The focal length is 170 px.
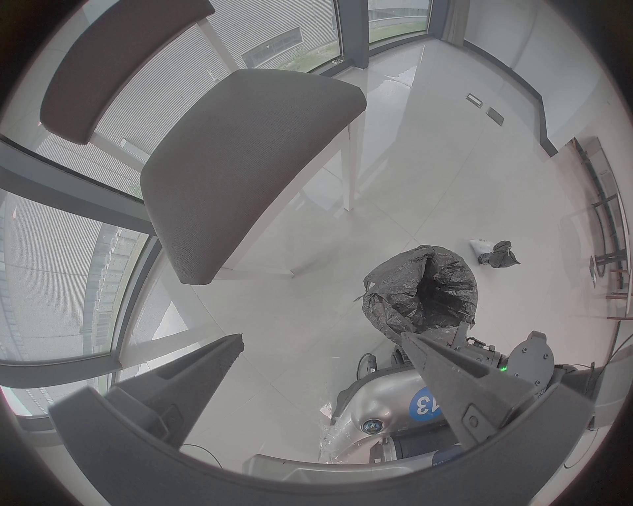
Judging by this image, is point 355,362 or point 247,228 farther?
point 355,362

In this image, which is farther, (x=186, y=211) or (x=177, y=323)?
(x=177, y=323)

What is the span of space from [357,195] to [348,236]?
162mm

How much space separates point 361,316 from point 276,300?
0.31 metres

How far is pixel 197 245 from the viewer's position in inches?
7.02

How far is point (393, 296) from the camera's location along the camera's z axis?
0.31 meters

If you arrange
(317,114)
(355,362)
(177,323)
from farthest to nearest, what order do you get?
1. (177,323)
2. (355,362)
3. (317,114)

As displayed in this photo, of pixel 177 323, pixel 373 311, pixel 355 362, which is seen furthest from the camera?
pixel 177 323

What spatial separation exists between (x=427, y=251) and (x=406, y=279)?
0.268 feet

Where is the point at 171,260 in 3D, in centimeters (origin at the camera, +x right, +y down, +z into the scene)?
(-19.4, 0.9, 18.8)

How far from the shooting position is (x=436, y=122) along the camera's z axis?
1.971ft

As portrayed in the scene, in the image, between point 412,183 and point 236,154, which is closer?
point 236,154

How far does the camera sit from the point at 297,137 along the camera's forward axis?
17.8 cm

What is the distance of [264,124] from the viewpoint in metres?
0.19

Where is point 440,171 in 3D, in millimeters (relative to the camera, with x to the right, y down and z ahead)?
(525, -343, 572)

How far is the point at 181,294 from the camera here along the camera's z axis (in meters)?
0.69

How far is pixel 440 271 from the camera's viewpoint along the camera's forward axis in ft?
1.14

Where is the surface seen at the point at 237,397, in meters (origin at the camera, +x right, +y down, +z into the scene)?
(-0.354, 0.650, 0.582)

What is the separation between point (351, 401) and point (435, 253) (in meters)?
0.41

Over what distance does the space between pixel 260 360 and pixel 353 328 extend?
0.39m

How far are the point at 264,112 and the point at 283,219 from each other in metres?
0.47

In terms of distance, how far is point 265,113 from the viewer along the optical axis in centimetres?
19.2

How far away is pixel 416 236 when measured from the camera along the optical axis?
1.843 feet
